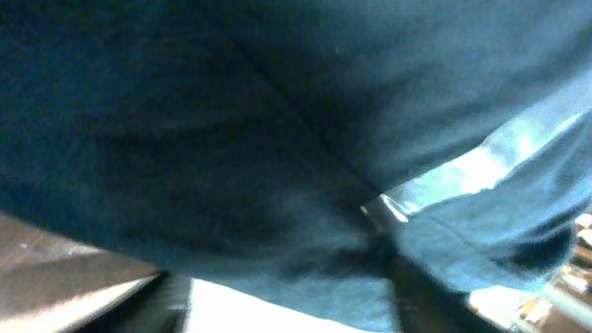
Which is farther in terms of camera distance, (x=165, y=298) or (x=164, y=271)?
(x=164, y=271)

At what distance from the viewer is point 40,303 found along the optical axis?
0.280 feet

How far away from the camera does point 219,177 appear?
79 mm

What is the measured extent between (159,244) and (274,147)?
40 millimetres

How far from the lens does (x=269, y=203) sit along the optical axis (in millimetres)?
87

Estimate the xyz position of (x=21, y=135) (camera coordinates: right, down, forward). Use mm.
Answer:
(-55, -6, 61)

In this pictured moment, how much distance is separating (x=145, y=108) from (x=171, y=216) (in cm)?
2.9

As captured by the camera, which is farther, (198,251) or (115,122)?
(198,251)

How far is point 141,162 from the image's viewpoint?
0.235 ft

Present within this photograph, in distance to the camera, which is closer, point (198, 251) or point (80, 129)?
point (80, 129)

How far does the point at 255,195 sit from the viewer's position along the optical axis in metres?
0.08

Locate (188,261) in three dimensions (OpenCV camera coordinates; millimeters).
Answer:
(-31, 27, 89)

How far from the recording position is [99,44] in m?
0.06

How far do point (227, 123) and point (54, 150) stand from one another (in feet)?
0.12

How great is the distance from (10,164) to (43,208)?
0.040 feet

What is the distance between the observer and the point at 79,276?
0.09 meters

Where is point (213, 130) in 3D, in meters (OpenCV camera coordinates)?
(-0.020, -0.009, 0.075)

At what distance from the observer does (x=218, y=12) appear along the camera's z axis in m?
0.07

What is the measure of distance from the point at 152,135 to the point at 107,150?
0.033 feet

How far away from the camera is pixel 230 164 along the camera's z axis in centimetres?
7.9

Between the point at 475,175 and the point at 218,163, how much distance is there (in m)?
0.10
